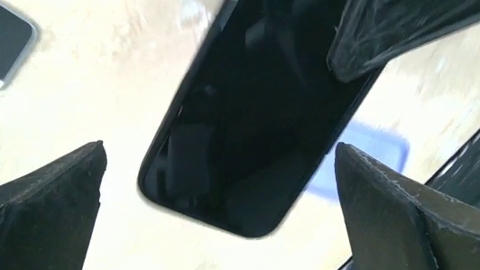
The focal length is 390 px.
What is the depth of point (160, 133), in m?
0.166
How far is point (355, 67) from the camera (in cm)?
15.9
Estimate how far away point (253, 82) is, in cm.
16.0
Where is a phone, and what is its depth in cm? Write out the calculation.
Pixel: (248, 75)
Edges: (207, 36), (354, 111)
Span in the image = √((354 − 207)² + (111 − 36)²) = 165 px
Physical span ≈ 7.1 cm
Distance from the camera = focal length × physical span / span in the image = 390 × 7.1 / 165 = 16.8 cm
